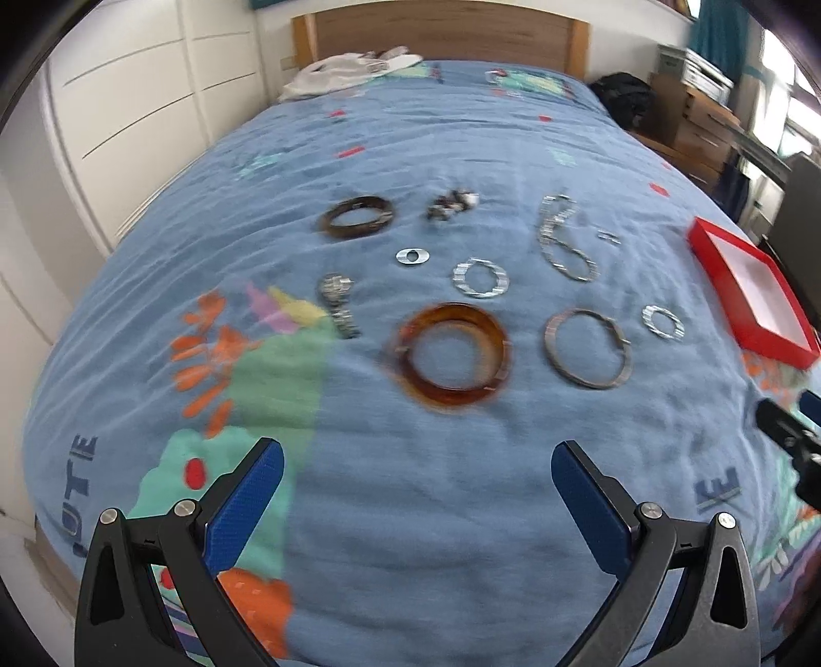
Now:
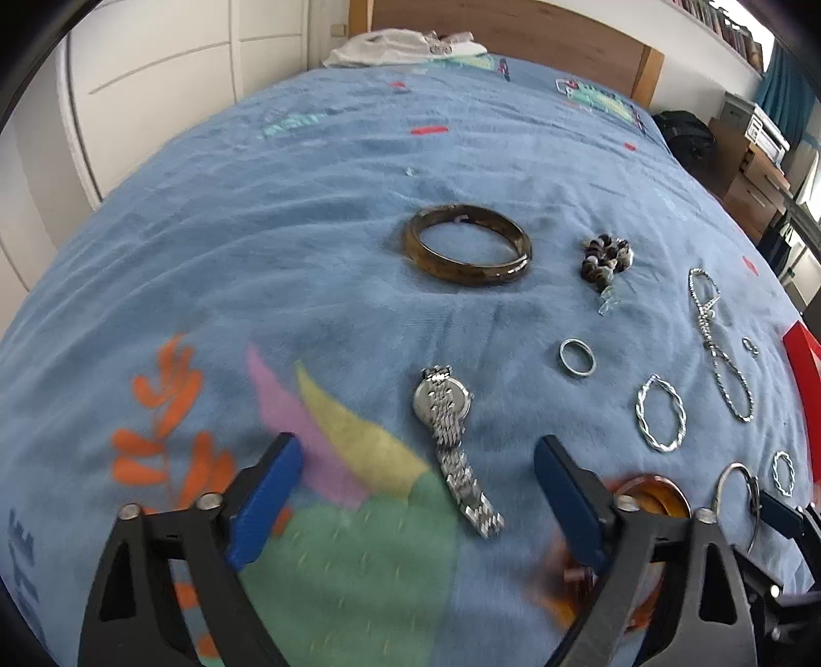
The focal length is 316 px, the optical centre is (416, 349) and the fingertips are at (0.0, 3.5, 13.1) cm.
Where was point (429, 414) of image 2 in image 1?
[324, 292]
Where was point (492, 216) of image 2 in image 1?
[375, 199]
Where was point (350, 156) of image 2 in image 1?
[294, 184]
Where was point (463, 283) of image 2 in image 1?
[349, 236]
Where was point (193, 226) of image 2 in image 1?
[206, 239]
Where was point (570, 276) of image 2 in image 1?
[417, 219]
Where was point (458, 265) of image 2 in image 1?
[346, 227]
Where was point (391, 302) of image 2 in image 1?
[310, 251]
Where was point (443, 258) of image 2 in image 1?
[339, 226]
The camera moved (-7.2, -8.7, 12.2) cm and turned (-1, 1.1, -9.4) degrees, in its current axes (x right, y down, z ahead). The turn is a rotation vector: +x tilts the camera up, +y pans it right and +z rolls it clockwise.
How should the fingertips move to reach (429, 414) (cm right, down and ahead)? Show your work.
Same point in image 1: (324, 292)
Lens distortion: small
Without the rotation = (324, 292) rotated by (1, -1.1, 9.4) degrees = (328, 271)
Parallax in y = 271 - 414 = -143 px
Pixels from centre = 271 - 349 = -78 px
Depth = (focal length × move down - pixels from centre × move ahead) / parallax = (316 × (-8.7) - (-78) × 12.2) / (-143) = (-2749.2 - (-951.6)) / (-143) = -1797.6 / (-143) = 12.6 cm
Right of the camera = (x - centre x) × depth / focal length = (429 - 416) × 12.6 / 316 = 0.5 cm
Down from the camera = (y - centre y) × depth / focal length = (414 - 349) × 12.6 / 316 = 2.6 cm
From the fingertips = (right, down, depth) - fingertips = (0.5, 2.6, 12.6) - (0.0, 3.5, 13.1) = (0.5, -0.9, -0.5) cm
Is that point where the fingertips would close? yes
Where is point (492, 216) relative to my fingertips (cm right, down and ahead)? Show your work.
Same point in image 1: (375, 199)
Lens distortion: too large to triangulate
Depth by eye ≈ 18.2 cm
Right of the camera ≈ 4.7 cm
Down from the camera ≈ -8.4 cm
From the fingertips = (right, down, depth) - fingertips = (4.7, -8.4, 18.2) - (0.0, 3.5, 13.1) = (4.7, -11.9, 5.1) cm
Is that point where the fingertips would close? no
